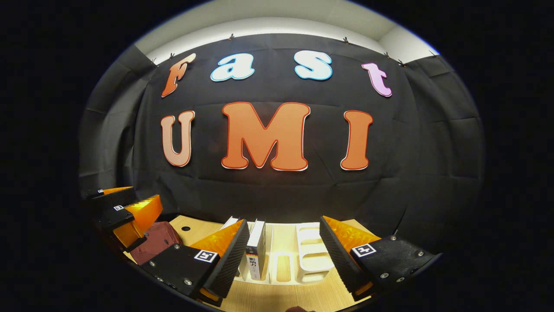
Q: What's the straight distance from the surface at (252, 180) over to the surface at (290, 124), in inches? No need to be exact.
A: I get 13 inches.
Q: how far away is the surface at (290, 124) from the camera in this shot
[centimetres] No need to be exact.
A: I'd estimate 56 centimetres.
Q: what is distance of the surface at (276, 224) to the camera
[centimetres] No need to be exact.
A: Close to 45 centimetres.
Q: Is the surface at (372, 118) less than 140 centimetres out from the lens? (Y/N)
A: Y
